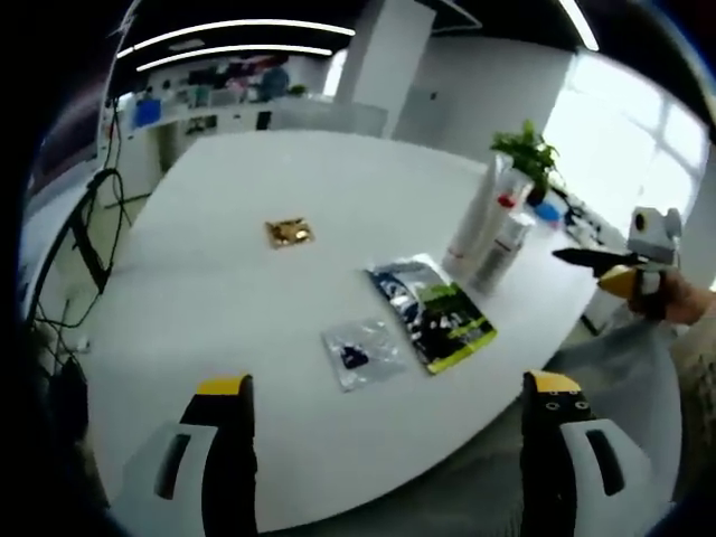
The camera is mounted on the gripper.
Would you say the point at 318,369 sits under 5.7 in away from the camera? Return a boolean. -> False
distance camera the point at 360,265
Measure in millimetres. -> About 300 mm
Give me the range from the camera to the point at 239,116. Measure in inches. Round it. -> About 57 in
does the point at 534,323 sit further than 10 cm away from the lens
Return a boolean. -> True
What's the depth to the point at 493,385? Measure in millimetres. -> About 214 mm
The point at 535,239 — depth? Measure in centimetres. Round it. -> About 58 cm
